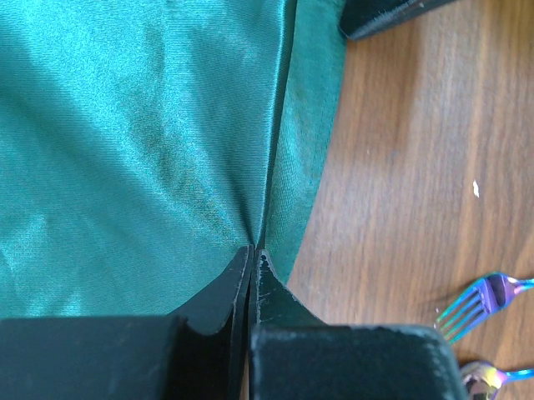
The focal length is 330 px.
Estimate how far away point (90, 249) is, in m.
0.17
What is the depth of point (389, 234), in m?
0.18
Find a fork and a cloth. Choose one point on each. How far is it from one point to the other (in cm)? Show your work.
Fork: pixel (492, 292), depth ≈ 18.8 cm
Cloth: pixel (165, 124), depth ≈ 16.1 cm
Difference across the image ≈ 20.4 cm
Depth difference = 18.8 − 16.1 = 2.7 cm
Straight-line distance = √(difference across the image² + depth difference²) = √(20.4² + 2.7²) = 20.6 cm
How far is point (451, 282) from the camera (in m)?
0.19
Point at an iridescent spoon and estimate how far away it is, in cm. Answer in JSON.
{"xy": [482, 379], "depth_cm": 19.1}
